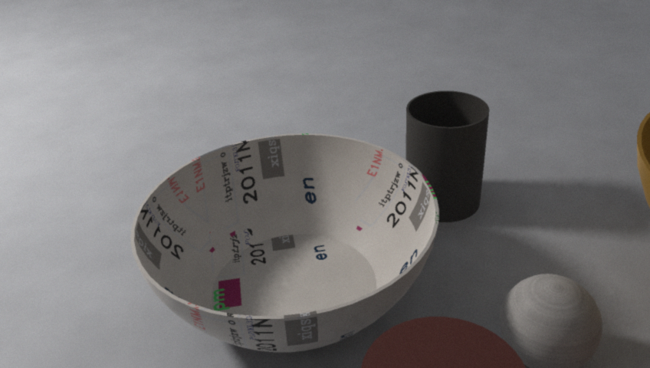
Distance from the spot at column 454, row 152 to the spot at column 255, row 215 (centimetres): 11.1 cm
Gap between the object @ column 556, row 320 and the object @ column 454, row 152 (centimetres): 7.9 cm
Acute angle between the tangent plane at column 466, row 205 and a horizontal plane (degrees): 89°
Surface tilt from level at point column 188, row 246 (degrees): 55°
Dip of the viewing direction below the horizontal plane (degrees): 34°
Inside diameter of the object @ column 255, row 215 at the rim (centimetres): 13.4 cm
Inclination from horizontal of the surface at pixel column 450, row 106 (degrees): 90°
